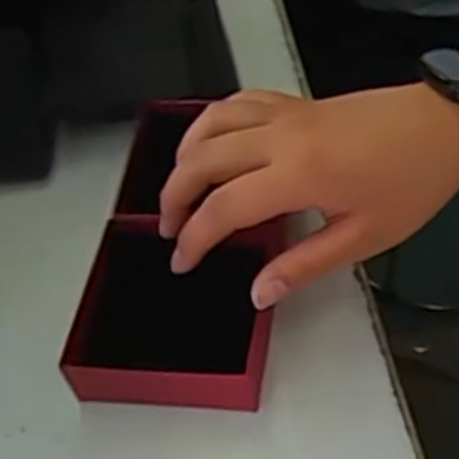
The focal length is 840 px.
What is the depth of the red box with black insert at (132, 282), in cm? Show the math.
Edge pixels: (206, 101), (156, 405)
True size: about 16.0 cm
Size in the image = sqrt((206 - 156)^2 + (405 - 101)^2) = 308 px
Distance = focal length * true size / size in the image = 840 * 16.0 / 308 = 43.6 cm
